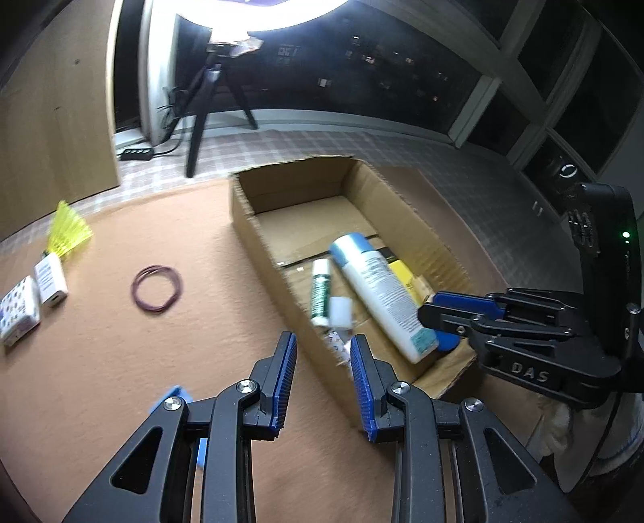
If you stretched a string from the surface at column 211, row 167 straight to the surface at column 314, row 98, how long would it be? Approximately 302 mm
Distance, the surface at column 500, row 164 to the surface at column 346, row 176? Approximately 1121 mm
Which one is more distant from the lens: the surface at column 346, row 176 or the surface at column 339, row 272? The surface at column 346, row 176
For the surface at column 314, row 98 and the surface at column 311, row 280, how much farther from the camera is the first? Approximately 200 mm
